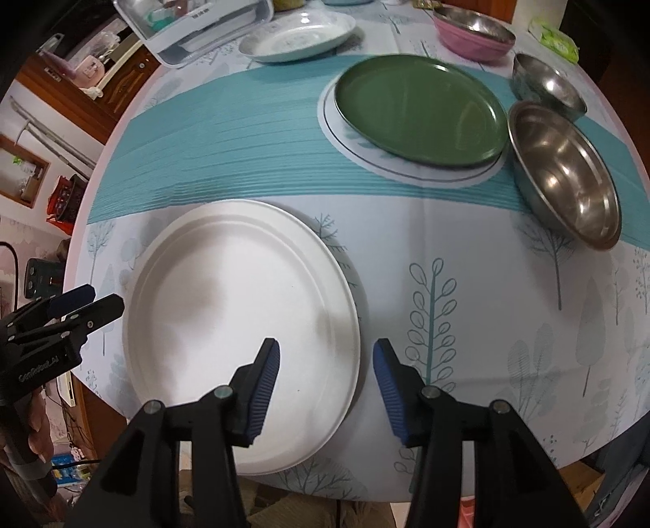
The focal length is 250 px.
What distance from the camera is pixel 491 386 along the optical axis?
0.147 metres

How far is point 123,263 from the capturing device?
0.226 metres

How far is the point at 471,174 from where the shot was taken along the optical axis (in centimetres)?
17.6

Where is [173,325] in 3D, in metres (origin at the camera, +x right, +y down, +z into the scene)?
(-0.142, 0.043, 0.197)

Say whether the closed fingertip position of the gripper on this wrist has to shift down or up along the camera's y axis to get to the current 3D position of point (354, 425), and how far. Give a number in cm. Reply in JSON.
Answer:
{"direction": "down", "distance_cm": 7.1}

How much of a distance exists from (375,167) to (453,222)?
7.9cm

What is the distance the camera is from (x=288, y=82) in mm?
229

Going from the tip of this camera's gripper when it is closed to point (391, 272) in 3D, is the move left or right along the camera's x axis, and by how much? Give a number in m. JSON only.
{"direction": "right", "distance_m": 0.046}

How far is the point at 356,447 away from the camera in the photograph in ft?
0.514

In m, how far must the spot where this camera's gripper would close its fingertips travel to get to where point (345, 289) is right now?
0.044

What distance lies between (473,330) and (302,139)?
8.69 inches

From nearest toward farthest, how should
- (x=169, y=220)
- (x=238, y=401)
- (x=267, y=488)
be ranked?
(x=238, y=401) < (x=267, y=488) < (x=169, y=220)

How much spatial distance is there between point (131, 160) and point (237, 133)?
21.0 centimetres

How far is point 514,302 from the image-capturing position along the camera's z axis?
0.154 metres

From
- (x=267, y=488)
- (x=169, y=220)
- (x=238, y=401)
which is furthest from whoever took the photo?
(x=169, y=220)

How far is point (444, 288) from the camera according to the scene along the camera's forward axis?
0.546 ft

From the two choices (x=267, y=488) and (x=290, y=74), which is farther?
(x=290, y=74)

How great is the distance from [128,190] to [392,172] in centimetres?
33.8

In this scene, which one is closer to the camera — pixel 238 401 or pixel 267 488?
pixel 238 401

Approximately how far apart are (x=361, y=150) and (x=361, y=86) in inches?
3.57

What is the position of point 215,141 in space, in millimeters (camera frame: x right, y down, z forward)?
(-125, -157, 229)

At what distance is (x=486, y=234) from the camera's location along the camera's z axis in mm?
167

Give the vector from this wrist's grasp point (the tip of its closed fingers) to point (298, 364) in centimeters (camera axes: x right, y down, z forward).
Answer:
(-2.1, 2.6, 4.4)

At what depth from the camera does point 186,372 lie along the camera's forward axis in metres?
0.188

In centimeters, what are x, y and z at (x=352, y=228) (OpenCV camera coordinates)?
(2.0, -3.9, 18.5)

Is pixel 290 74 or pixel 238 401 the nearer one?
pixel 238 401

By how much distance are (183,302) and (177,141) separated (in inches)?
8.48
